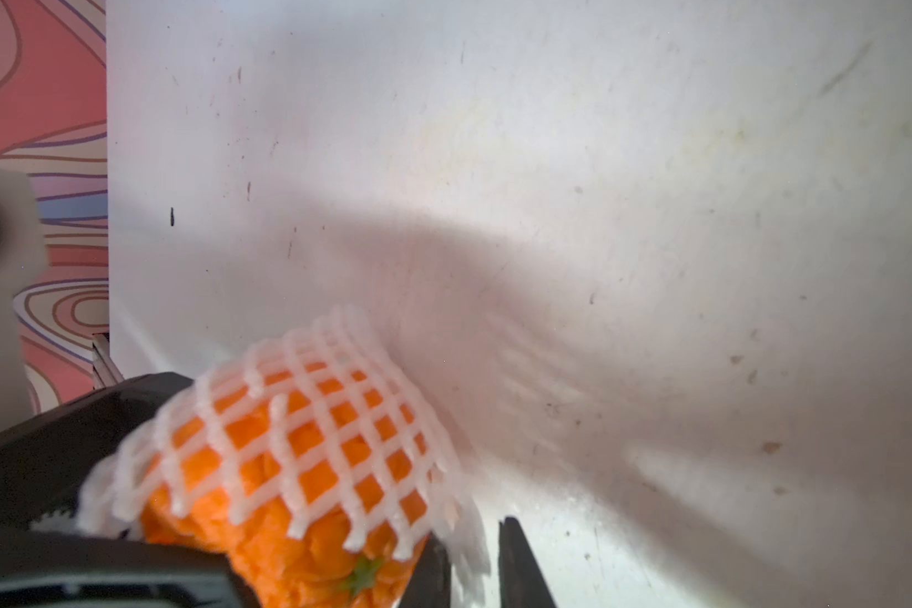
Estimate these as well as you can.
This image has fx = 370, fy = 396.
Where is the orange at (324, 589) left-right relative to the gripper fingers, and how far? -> 1.4 in left
